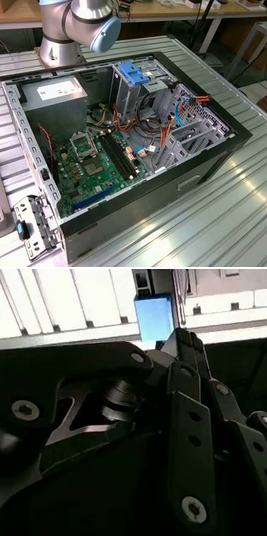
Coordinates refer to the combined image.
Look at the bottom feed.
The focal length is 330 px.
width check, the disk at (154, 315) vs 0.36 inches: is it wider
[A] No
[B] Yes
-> [B] Yes
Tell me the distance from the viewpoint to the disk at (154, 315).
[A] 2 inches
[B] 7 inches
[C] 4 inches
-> [B] 7 inches
